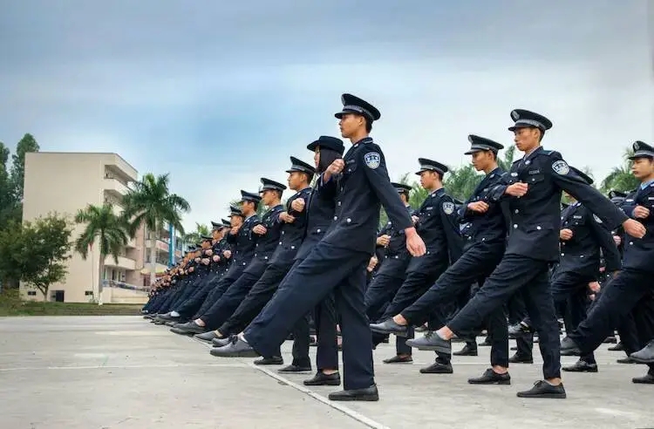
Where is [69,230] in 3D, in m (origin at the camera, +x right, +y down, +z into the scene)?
(-18.07, 1.13, 59.00)

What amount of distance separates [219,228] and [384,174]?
11.2 meters

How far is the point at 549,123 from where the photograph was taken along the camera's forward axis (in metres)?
6.52

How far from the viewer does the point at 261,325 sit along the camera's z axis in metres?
5.66

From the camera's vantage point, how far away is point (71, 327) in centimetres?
1975

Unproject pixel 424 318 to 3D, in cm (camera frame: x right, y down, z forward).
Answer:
(88, 94, 758)

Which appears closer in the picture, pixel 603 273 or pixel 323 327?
pixel 323 327

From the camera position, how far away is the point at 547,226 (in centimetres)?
625

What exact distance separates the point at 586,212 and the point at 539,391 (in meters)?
3.48

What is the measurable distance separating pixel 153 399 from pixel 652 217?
178 inches

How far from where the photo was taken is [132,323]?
2359 centimetres

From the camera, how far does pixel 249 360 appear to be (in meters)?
8.95

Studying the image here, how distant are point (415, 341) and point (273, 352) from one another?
46.9 inches

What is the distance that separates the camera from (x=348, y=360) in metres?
5.72

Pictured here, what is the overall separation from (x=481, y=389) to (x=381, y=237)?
4666 millimetres

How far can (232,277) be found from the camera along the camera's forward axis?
11.6 m

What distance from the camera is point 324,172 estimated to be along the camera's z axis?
631cm

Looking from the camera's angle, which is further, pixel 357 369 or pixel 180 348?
pixel 180 348

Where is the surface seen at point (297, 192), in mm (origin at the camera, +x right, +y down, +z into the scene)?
(-303, -231, 8727)

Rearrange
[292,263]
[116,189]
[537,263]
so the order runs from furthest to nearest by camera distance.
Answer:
[116,189]
[292,263]
[537,263]

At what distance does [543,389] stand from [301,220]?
343cm

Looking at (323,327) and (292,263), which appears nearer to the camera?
(323,327)

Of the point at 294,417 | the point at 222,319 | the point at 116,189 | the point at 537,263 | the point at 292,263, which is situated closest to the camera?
the point at 294,417
